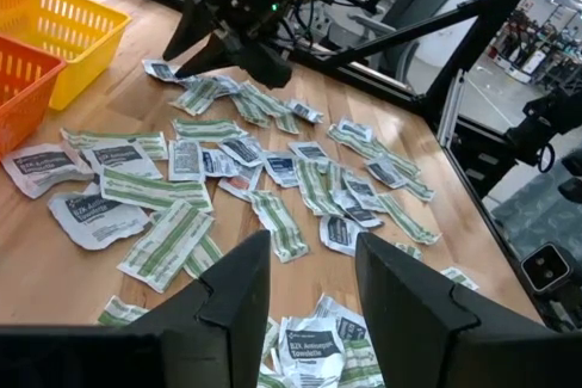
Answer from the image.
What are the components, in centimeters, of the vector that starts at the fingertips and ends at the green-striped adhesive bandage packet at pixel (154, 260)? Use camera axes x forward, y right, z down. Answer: (15.9, -9.8, 3.2)
